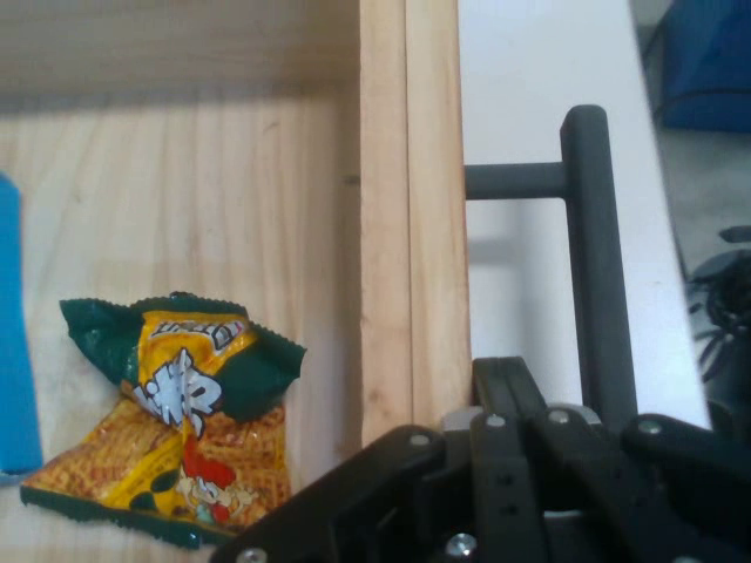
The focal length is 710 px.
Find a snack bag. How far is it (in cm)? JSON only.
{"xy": [178, 468], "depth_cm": 24.5}
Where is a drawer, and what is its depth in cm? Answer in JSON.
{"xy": [254, 153], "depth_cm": 31.1}
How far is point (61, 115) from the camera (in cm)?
32.3
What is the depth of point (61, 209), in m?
0.312
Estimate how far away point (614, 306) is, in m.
0.237
